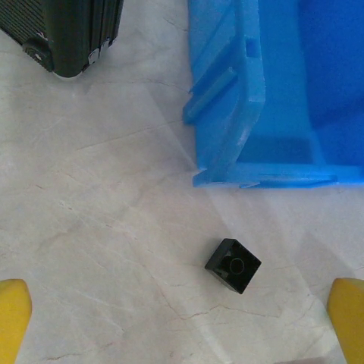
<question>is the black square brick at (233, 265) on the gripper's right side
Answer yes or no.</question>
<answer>Yes</answer>
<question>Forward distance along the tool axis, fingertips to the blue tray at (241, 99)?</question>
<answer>Roughly 0.10 m ahead of the tips.</answer>
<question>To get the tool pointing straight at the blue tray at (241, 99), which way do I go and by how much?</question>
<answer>0.04 m right and 0.04 m up in the gripper's own frame.</answer>
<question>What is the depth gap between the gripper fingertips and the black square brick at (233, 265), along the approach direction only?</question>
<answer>Around 0.12 m to go.</answer>
